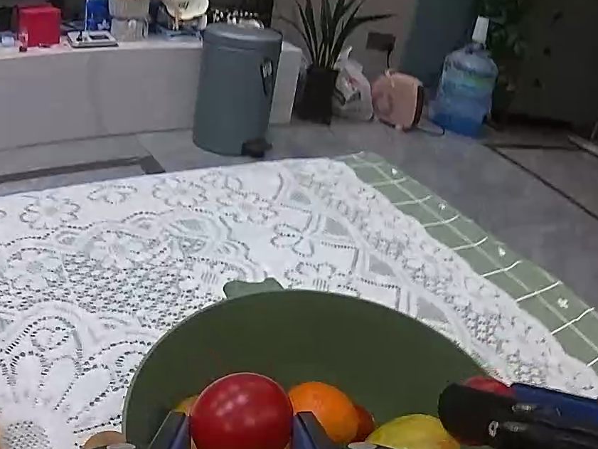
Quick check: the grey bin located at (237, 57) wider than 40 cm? no
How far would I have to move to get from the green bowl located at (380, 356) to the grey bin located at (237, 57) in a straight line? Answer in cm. It's about 141.4 cm.
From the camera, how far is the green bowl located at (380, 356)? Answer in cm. Approximately 31.3 cm.
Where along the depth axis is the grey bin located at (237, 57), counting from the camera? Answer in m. Around 1.495 m.
